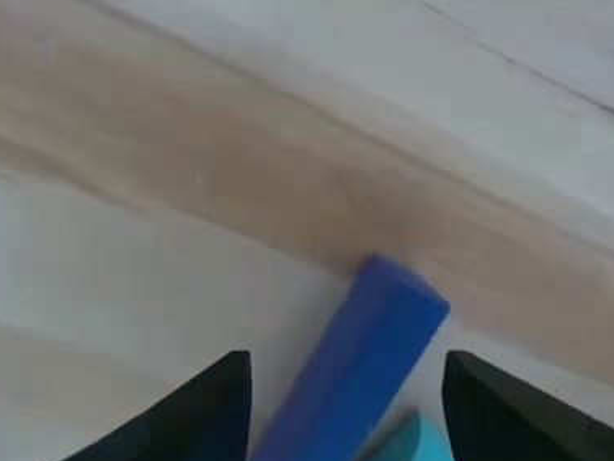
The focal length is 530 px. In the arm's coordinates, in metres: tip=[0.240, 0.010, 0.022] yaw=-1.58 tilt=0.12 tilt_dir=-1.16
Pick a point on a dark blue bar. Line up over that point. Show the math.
Dark blue bar: at (342, 394)
Where the gripper would land: (326, 315)
Offset right in the picture ≈ 0.001 m
Offset up in the picture ≈ -0.014 m
Picture right, in the arm's axes = (cos(yaw), sin(yaw)) = (cos(-1.58), sin(-1.58)) = (-0.009, -1.000)
Picture up, in the arm's axes = (-sin(yaw), cos(yaw)) = (1.000, -0.009)
Move = offset right · picture right + offset up · picture up = 0.001 · (-0.009, -1.000) + (-0.014) · (1.000, -0.009) = (-0.014, -0.001) m
New position = tip + move = (0.240, 0.010) + (-0.014, -0.001) = (0.226, 0.009) m
Distance to move = √((-0.014)² + (-0.001)²) = 0.014 m
Lined up before moving (within 0.02 m)? 0.014 < 0.02, so yes
